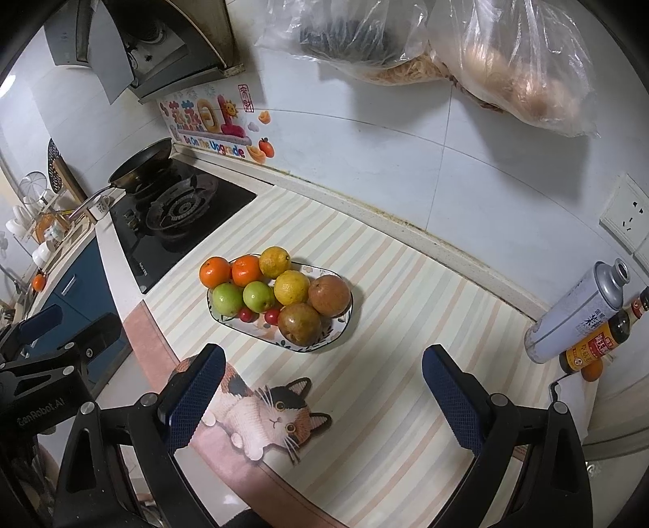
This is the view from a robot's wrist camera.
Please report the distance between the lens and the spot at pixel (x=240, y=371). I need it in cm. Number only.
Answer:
38.2
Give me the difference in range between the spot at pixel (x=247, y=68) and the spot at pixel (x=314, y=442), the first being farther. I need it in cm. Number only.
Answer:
8.3
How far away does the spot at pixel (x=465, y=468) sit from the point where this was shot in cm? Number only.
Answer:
24.6
